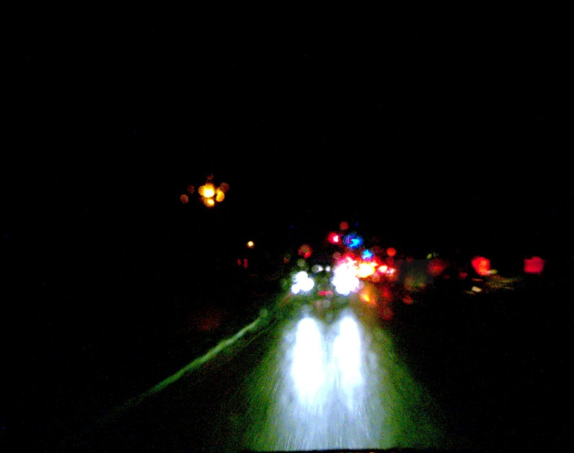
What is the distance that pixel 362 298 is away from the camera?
53.6ft

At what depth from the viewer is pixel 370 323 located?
31.6 feet

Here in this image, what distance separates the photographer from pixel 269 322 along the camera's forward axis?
10.5m

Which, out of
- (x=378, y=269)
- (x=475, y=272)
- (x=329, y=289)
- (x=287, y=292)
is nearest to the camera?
(x=475, y=272)

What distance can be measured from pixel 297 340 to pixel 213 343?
181cm

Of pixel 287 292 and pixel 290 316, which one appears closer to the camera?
pixel 290 316

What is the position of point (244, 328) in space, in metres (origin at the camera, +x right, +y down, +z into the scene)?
(-1.04, 2.48, 8.89)

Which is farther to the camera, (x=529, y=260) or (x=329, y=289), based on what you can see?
(x=329, y=289)

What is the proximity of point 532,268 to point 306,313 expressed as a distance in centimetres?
757

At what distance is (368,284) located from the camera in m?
25.8

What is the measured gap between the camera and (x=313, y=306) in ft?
42.7

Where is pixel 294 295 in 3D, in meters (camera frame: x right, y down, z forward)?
(0.34, 3.51, 18.57)

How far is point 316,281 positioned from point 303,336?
5.06m

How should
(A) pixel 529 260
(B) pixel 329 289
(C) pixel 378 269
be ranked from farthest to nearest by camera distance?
(C) pixel 378 269, (B) pixel 329 289, (A) pixel 529 260

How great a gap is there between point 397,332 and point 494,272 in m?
5.33

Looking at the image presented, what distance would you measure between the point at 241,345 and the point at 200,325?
107 inches

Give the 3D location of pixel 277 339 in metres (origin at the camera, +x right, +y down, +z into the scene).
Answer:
(-0.22, 2.51, 8.06)

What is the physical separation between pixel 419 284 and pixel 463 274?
443 inches

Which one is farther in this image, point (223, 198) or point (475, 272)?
point (223, 198)

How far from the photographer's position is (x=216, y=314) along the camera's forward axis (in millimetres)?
11874

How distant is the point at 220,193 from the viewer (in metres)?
22.7

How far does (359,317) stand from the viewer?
10.8 meters

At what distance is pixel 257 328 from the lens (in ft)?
31.0
